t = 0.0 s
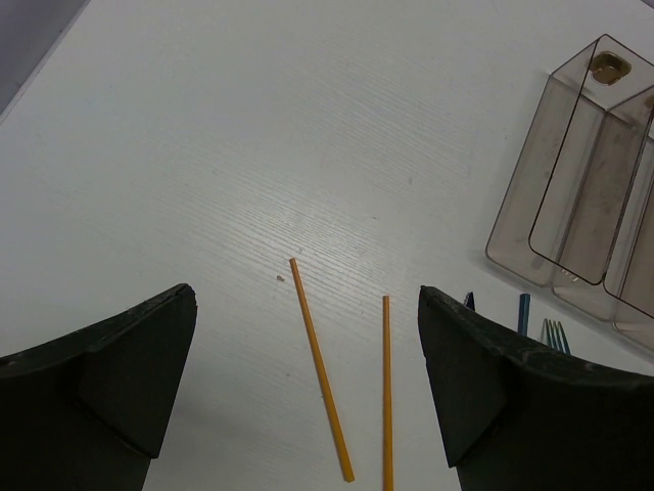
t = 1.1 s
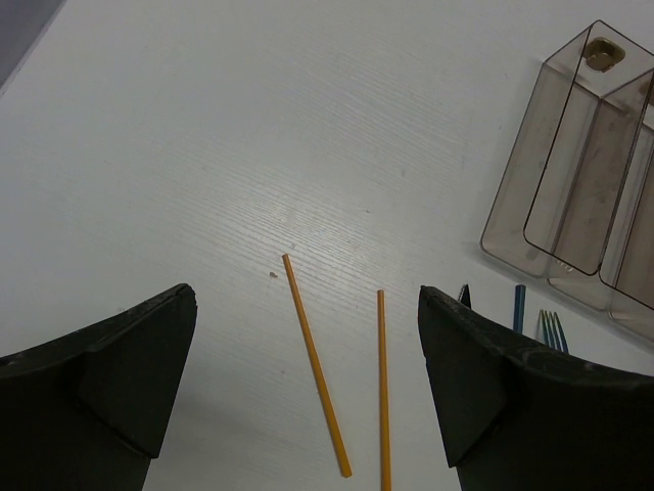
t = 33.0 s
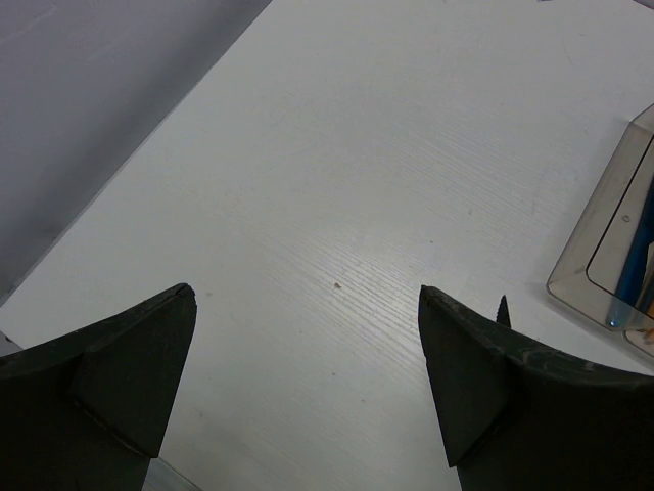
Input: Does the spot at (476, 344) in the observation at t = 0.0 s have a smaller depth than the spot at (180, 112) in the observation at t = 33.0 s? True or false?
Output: True
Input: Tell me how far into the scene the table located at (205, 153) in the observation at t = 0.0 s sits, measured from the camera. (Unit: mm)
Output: 345
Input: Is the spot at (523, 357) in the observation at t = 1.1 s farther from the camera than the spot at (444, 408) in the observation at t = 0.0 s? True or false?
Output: False
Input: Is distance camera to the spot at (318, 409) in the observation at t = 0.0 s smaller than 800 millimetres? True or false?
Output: True
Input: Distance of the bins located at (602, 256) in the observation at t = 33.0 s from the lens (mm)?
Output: 388
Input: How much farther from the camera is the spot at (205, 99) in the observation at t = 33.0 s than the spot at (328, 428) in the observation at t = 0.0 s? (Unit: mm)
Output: 109
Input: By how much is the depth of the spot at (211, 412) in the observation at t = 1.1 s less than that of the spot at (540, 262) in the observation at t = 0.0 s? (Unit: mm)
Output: 82
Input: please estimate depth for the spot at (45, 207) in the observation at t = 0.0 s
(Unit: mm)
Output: 314
